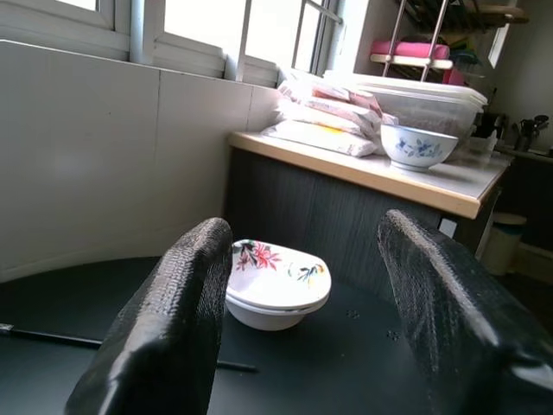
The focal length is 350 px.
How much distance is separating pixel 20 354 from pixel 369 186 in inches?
17.13

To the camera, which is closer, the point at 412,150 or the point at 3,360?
the point at 3,360

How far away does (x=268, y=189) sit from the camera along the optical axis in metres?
0.62

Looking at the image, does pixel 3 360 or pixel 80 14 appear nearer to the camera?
pixel 3 360

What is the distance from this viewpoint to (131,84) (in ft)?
1.50

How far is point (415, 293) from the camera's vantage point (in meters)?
0.08

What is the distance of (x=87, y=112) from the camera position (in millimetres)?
422

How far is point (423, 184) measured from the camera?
46.5cm

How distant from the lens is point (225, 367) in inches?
12.91

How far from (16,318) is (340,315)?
1.166 feet

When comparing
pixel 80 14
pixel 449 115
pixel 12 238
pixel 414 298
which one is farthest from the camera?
pixel 449 115

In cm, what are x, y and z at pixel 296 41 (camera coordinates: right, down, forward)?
(4.6, -38.3, 81.4)

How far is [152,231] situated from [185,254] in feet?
1.74

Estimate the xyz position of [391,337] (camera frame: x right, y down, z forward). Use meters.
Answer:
(0.138, 0.160, 0.418)

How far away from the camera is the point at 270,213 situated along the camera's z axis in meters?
0.63

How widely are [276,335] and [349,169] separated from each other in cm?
25.5

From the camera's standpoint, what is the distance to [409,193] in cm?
47.0

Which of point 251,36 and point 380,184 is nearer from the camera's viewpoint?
point 380,184

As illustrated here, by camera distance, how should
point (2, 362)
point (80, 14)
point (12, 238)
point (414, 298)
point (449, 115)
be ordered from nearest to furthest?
point (414, 298) < point (2, 362) < point (12, 238) < point (80, 14) < point (449, 115)

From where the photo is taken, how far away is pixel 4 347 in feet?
1.01

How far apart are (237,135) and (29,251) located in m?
0.36

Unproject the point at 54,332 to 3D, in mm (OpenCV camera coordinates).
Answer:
(-212, 121, 329)

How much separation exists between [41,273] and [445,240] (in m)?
0.48
